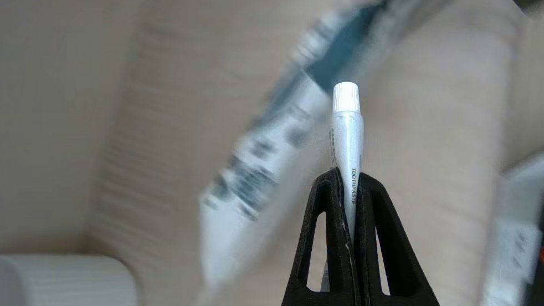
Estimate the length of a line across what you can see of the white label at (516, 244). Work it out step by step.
Actual size: about 9.9 cm
Opposite edges: (512, 271), (520, 221)
Size in pixels = sqrt((520 - 512)^2 + (271 - 221)^2) = 51 px
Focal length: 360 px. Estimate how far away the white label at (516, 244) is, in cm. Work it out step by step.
Distance = focal length * actual size / size in pixels = 360 * 9.9 / 51 = 69.9 cm
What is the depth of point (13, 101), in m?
0.29
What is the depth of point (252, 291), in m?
0.29
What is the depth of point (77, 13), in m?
0.32
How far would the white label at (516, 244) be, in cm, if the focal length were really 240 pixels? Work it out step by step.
Distance = focal length * actual size / size in pixels = 240 * 9.9 / 51 = 46.6 cm
